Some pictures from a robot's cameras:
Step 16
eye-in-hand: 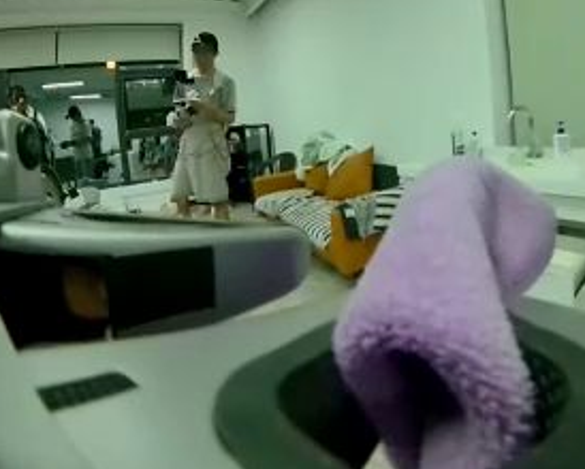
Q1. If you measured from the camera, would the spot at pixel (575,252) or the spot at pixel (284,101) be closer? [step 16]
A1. the spot at pixel (575,252)

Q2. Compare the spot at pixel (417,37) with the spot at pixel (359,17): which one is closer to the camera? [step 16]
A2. the spot at pixel (417,37)

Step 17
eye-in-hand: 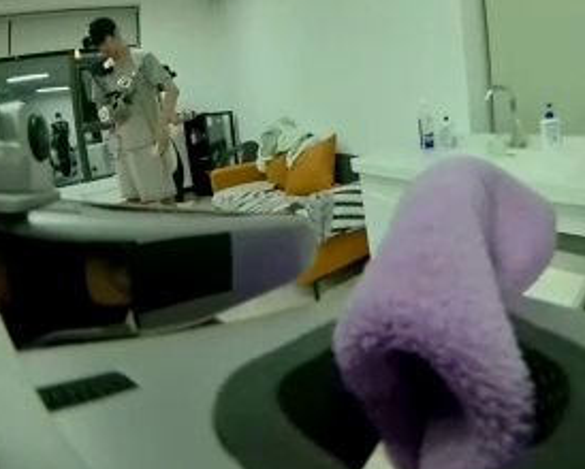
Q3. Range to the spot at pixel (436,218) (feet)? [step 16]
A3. 0.3 feet

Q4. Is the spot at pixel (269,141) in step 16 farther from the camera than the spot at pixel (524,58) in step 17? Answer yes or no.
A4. yes

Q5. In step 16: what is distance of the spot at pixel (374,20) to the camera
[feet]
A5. 6.4 feet

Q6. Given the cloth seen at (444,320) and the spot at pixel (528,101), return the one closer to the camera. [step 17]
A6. the cloth seen at (444,320)

